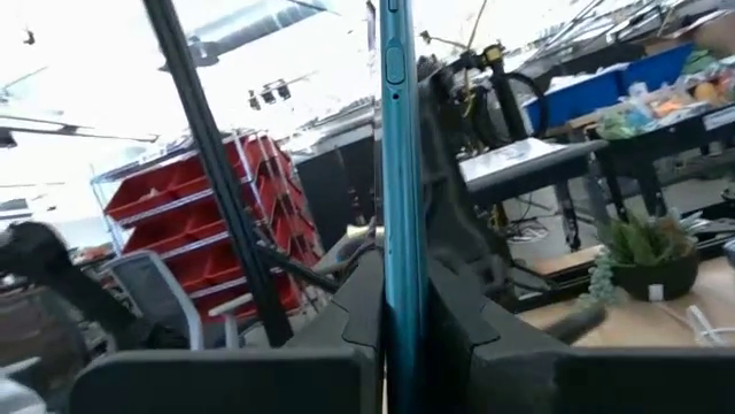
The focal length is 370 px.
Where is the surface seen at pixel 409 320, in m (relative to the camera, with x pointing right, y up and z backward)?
(0.009, -0.024, -0.078)

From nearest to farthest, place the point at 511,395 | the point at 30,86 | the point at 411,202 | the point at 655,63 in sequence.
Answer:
1. the point at 511,395
2. the point at 411,202
3. the point at 655,63
4. the point at 30,86

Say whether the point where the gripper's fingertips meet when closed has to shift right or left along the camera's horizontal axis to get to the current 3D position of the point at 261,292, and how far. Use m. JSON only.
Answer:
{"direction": "left", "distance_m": 0.186}

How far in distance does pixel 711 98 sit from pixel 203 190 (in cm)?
290.8

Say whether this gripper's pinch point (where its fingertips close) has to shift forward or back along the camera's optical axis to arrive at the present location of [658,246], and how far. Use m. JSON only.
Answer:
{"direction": "forward", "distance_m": 0.345}

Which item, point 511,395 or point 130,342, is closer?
point 511,395

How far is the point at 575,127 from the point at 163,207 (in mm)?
2681

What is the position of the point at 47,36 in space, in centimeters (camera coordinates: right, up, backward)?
(-257.5, 138.8, -298.9)

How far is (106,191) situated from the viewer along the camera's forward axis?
3.012 meters

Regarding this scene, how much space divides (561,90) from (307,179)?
2.202 meters

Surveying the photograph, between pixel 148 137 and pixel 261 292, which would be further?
pixel 148 137

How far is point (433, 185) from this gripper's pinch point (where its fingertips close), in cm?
26.0

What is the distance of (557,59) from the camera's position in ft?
10.747

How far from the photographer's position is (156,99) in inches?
128.68

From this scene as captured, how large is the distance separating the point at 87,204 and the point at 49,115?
822mm

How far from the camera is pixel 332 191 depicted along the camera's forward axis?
348.6cm

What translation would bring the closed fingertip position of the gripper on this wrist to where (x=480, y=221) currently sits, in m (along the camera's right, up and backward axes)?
(0.097, 0.006, -0.239)

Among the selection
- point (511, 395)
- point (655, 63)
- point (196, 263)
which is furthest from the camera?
point (196, 263)

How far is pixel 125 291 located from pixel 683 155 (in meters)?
3.357

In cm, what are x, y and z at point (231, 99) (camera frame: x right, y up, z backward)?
(-121.4, 98.0, -336.2)

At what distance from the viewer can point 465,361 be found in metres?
0.060

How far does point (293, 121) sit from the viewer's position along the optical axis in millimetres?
3448

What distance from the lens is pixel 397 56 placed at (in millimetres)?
86

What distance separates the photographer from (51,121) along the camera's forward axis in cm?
311.4

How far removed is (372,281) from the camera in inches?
3.31

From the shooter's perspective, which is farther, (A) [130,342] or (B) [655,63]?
(B) [655,63]

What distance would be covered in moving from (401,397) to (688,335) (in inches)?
18.90
